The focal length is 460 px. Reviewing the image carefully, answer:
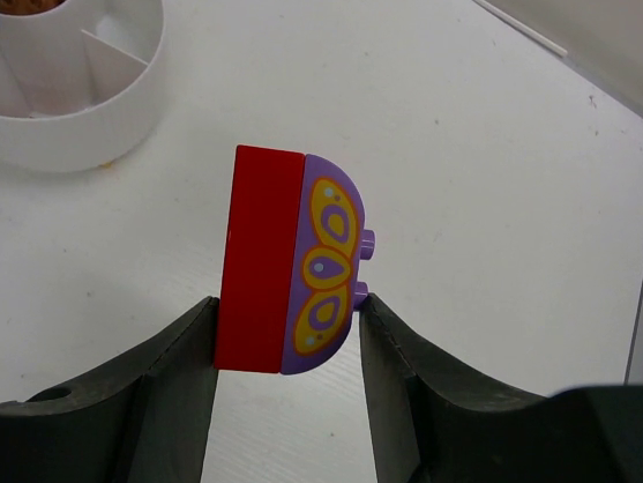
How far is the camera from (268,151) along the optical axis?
0.12m

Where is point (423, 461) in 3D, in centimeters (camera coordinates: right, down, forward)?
(1.4, 3.1, 6.5)

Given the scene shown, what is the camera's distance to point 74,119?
0.24 metres

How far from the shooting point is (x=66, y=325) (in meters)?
0.30

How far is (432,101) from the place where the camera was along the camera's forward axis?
0.45m

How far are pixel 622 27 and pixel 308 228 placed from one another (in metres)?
0.55

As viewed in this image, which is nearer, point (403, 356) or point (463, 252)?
point (403, 356)

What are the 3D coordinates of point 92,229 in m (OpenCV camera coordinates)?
(-0.162, -0.009, 0.317)

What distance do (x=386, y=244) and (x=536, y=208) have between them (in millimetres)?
171

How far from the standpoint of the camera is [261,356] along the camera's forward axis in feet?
0.43

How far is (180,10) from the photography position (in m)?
0.39

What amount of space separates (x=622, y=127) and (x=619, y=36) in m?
0.10

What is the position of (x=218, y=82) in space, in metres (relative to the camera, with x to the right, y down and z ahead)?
(-0.086, -0.133, 0.380)

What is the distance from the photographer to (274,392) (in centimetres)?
32.5

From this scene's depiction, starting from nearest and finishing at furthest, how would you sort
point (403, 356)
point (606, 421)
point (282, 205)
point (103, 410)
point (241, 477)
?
point (606, 421) < point (103, 410) < point (403, 356) < point (282, 205) < point (241, 477)

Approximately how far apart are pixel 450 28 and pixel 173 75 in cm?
29.3

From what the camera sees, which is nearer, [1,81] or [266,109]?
[1,81]

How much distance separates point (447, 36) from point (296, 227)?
430 millimetres

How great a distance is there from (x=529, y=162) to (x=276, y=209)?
1.343ft

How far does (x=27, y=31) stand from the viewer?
23.1cm

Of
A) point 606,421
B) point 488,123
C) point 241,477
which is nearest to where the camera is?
point 606,421

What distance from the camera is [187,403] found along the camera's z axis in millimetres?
101

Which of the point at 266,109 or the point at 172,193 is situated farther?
the point at 266,109
